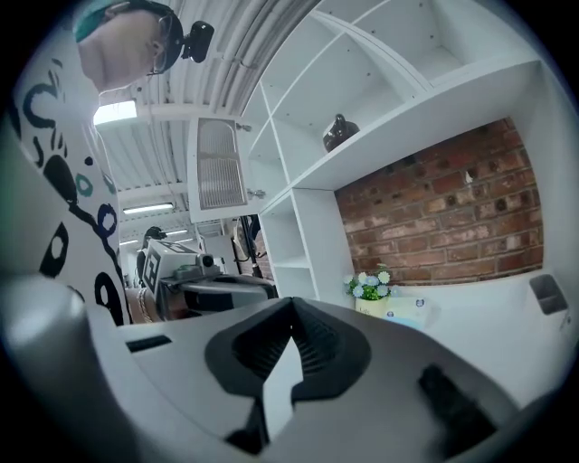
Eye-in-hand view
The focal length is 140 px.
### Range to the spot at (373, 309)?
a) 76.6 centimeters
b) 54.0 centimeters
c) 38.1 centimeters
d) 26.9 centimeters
c)

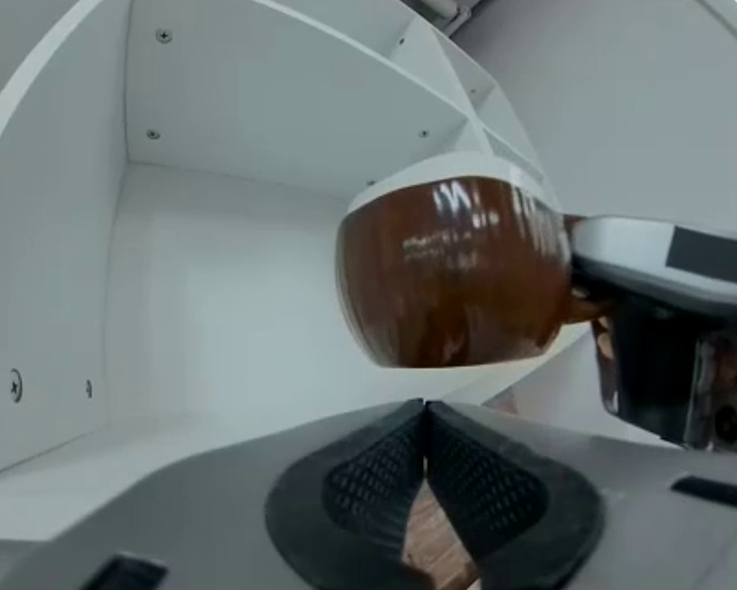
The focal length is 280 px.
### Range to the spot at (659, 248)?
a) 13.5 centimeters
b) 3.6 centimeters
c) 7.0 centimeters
c)

